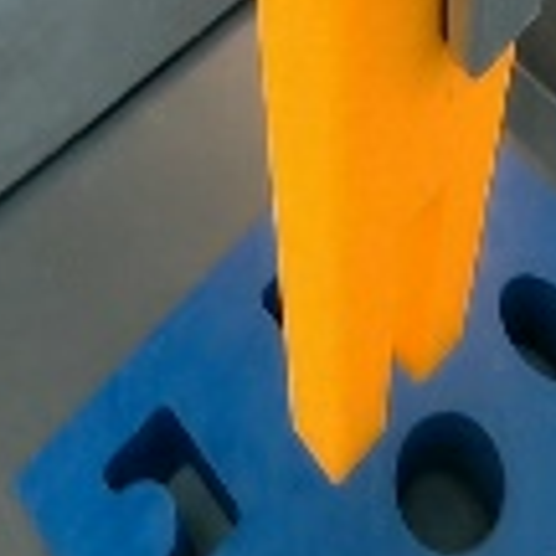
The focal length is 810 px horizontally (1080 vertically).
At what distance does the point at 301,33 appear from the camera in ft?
0.431

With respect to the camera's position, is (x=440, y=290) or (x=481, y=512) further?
(x=481, y=512)

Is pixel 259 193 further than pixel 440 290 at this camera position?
Yes

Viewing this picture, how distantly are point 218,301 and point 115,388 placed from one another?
0.160ft

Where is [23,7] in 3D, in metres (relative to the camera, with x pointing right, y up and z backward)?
(-0.136, 0.110, -0.444)

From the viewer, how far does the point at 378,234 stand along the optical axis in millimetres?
169

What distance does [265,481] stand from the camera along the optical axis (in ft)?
1.069

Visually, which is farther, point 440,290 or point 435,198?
point 440,290

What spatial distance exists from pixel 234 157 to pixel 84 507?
0.171 meters

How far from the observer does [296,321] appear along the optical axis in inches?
7.93

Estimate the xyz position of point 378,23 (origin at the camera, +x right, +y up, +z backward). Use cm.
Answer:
(1.6, 3.1, -12.8)

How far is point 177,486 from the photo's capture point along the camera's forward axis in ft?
1.247

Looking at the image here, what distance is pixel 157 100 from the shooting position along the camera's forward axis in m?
0.470

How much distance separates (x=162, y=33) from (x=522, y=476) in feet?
0.919

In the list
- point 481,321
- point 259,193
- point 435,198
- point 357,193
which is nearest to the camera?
point 357,193

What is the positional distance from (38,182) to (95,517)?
0.176 m

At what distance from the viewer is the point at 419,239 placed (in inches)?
7.76

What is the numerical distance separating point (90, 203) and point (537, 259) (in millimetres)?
237

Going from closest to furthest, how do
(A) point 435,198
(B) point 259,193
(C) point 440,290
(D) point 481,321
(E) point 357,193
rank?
(E) point 357,193
(A) point 435,198
(C) point 440,290
(D) point 481,321
(B) point 259,193

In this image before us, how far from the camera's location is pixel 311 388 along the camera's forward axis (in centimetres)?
21.7

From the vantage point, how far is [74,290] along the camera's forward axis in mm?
427

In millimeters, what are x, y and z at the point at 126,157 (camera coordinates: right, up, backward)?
(-83, 51, -456)

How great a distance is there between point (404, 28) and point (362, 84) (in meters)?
0.010
